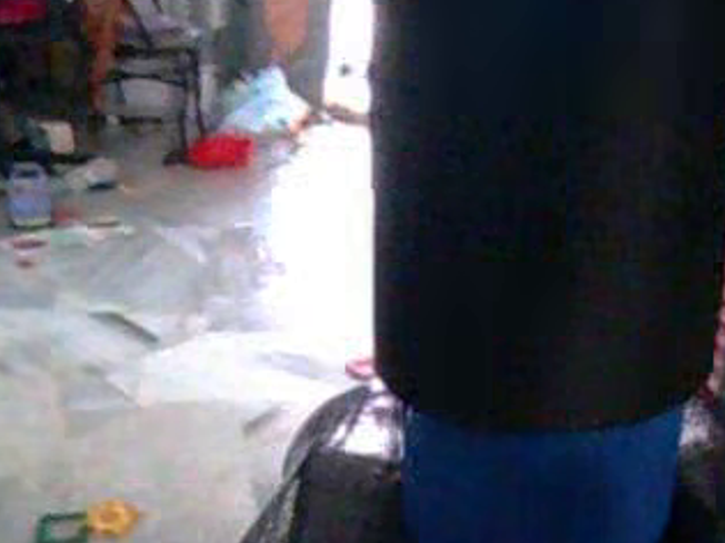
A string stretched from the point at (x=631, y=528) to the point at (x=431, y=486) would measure 0.6 inches.
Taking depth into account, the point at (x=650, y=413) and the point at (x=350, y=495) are 0.9 inches apart.
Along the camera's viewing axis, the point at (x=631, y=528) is 2.5 inches out.
